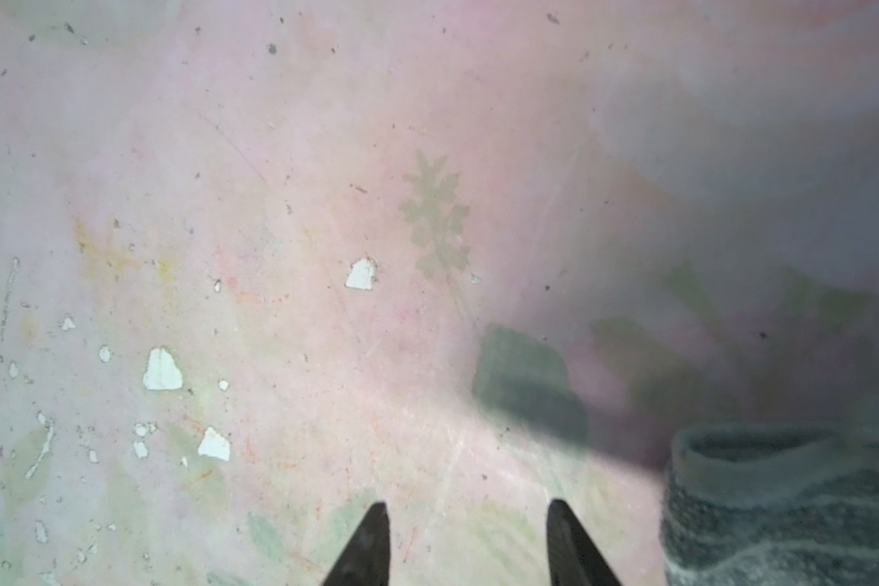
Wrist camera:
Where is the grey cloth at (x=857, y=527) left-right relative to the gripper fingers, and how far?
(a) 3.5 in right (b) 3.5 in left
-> a
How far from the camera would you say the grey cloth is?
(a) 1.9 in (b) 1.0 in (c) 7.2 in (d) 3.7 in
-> d
